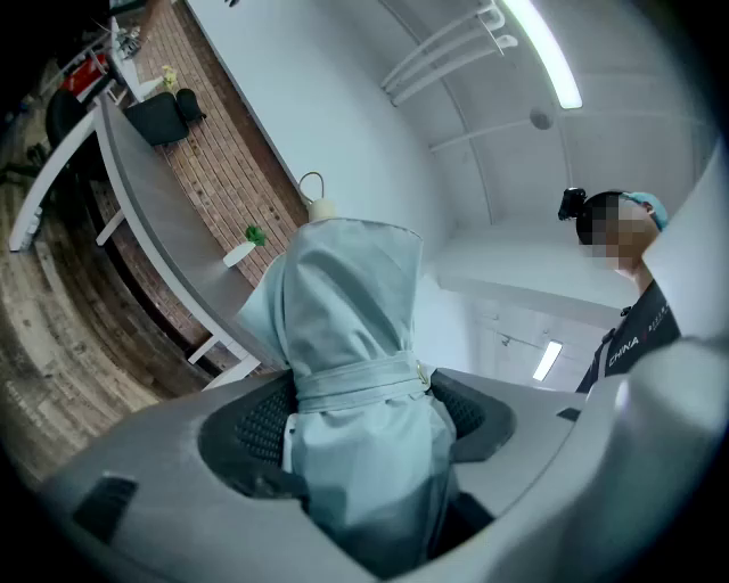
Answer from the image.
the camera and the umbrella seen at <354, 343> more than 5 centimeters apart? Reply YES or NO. YES
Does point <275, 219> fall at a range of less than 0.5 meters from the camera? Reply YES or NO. NO
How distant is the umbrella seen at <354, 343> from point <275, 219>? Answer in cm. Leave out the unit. 132
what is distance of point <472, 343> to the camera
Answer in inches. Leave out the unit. 116
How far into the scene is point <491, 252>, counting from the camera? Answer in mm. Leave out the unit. 1474
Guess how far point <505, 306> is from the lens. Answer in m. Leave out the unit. 2.20
